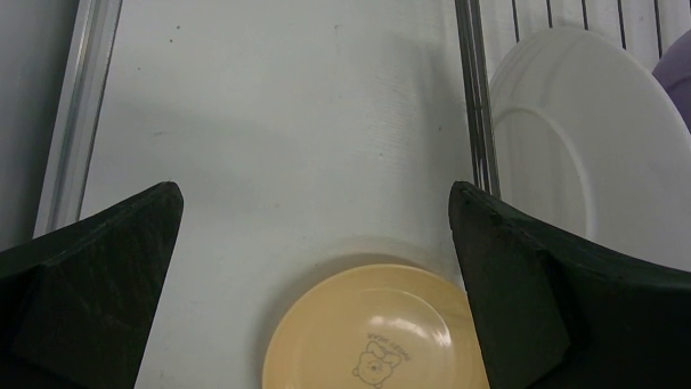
From the fingertips, the distance to the yellow plate at column 380, row 338 comes to 0.283 m.
Projected onto the approach axis, the distance from the fingertips to the white plate at column 593, row 140 comes to 0.068 m.
To line the gripper up with the white plate at column 593, row 140, it needs to move 0.147 m to the right.
